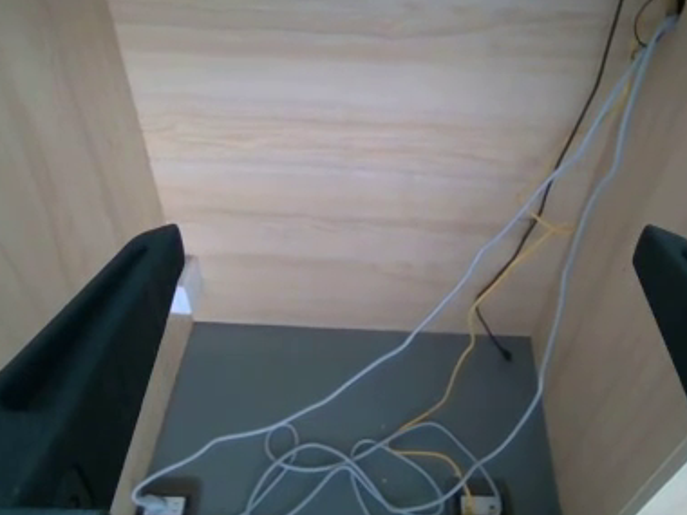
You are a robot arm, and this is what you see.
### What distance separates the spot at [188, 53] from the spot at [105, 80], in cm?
It comes to 12.0 cm.

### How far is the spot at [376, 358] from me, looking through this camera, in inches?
Maybe 48.5 in.

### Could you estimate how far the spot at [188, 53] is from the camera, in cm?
It's about 88.4 cm away.

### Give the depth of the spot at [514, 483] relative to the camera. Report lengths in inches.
The camera is 42.2 in from the spot at [514, 483].

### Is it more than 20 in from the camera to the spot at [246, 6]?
yep

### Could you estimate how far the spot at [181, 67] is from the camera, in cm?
90.1 cm from the camera.

